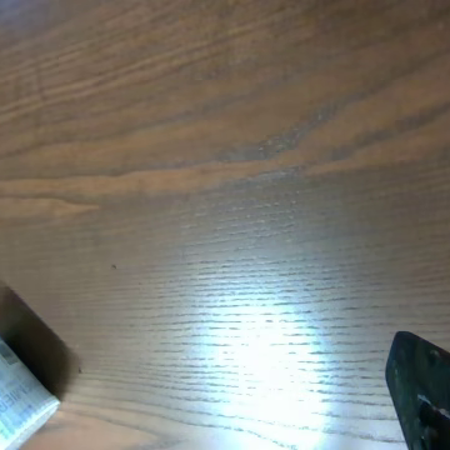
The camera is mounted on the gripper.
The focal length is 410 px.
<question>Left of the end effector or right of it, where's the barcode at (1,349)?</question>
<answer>Left, judging by the image.</answer>
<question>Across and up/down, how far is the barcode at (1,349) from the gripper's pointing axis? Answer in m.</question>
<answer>It's 0.141m left and 0.157m down in the gripper's frame.</answer>
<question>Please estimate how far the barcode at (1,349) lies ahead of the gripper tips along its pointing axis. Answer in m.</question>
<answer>Roughly 0.181m ahead of the tips.</answer>
